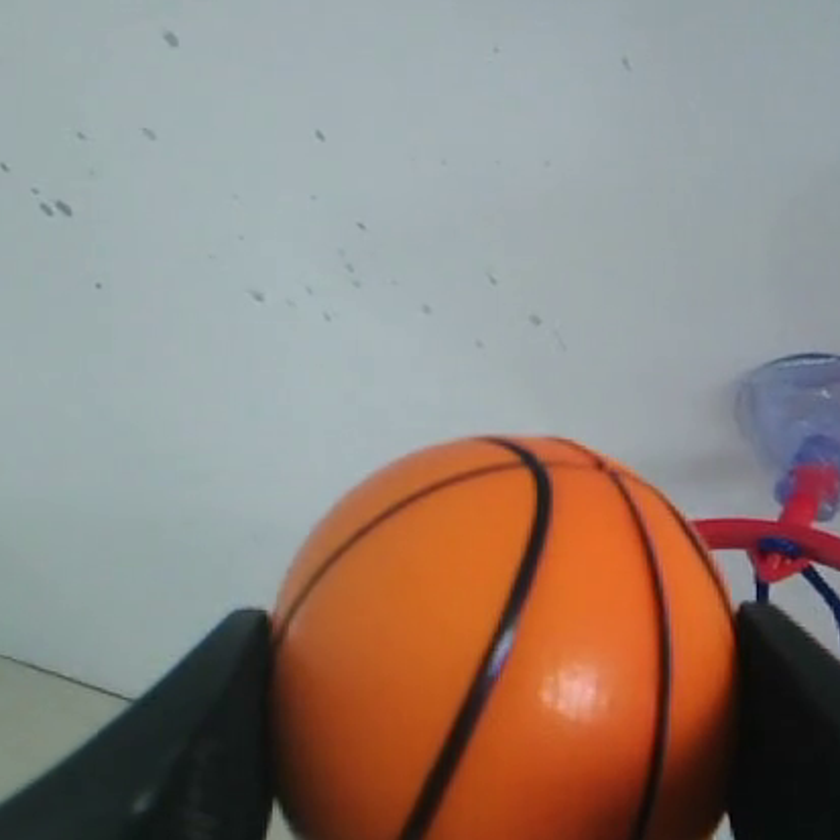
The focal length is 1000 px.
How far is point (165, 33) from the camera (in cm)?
21.4
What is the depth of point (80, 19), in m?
0.225
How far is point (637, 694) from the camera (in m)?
0.098
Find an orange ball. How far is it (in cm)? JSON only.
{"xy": [501, 698], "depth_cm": 9.5}
